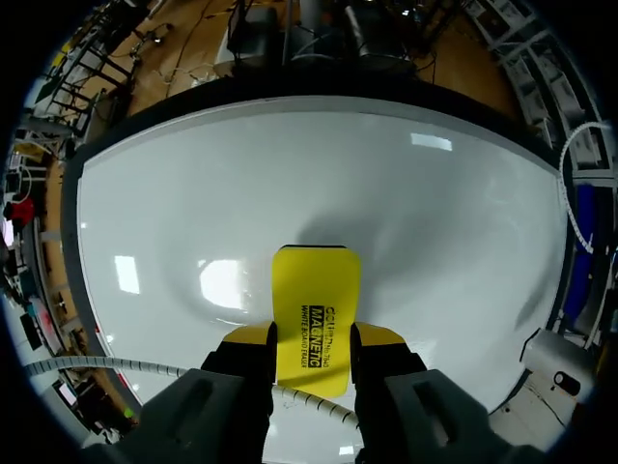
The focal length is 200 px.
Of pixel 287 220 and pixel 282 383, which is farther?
pixel 287 220

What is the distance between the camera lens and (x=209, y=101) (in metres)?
0.144

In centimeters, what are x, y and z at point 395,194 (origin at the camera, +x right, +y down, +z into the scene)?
(6.5, -3.3, 15.2)

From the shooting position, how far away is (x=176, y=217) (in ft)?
0.504

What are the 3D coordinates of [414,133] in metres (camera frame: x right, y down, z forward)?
(0.088, -0.089, 0.145)

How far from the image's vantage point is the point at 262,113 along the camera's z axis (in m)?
0.144

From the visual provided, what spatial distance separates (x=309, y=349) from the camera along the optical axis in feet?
0.349

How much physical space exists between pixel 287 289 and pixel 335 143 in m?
0.114

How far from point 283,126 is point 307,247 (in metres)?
0.105

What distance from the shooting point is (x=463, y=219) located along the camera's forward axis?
15.4cm

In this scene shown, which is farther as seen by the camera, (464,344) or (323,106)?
(464,344)

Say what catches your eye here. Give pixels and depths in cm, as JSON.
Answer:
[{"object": "yellow eraser", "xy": [316, 306], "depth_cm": 10.6}, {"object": "whiteboard", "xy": [183, 193], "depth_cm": 15.1}]

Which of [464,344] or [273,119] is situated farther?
[464,344]

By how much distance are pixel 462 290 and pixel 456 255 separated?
4.1cm

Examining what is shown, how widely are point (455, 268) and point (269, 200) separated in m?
0.179

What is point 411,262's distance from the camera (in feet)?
0.518

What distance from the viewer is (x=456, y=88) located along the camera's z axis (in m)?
0.146

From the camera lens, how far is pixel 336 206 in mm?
153
